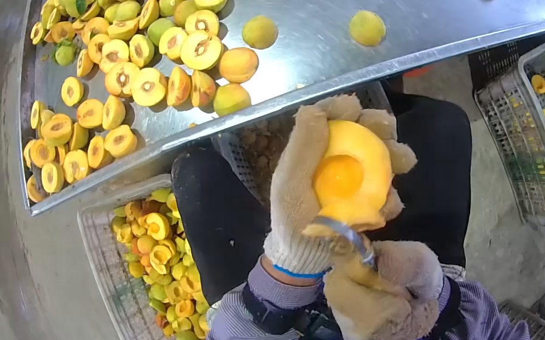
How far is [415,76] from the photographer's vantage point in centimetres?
77.8

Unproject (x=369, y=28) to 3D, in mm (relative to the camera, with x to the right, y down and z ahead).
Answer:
(153, -224, 406)

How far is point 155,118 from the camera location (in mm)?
485

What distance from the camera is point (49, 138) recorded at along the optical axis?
17.81 inches

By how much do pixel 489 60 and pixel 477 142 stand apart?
0.281m

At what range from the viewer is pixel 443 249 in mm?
399

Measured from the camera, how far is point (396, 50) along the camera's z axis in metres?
0.424

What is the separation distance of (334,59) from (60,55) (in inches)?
24.23

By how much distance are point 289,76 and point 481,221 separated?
0.735 metres

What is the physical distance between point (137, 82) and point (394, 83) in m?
0.686

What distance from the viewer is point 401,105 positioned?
1.693 ft

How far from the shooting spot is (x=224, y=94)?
44.4cm

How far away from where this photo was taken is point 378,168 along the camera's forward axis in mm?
179

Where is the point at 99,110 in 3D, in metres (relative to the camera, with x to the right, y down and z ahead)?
(-0.337, -0.109, 0.486)

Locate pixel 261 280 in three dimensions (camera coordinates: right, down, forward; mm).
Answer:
(-11, 99, 248)

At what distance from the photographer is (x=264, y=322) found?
0.246m

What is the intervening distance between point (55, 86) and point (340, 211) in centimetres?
71.7
